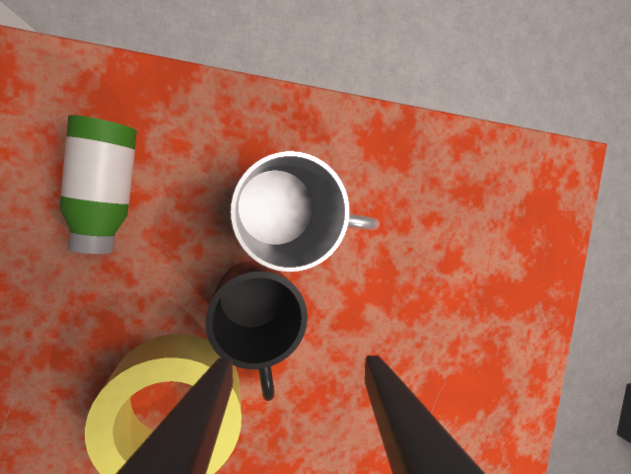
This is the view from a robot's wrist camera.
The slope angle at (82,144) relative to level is 14 deg.
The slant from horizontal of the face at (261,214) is 0 deg.
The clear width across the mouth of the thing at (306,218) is 7cm.
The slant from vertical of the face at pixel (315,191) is 3 deg.
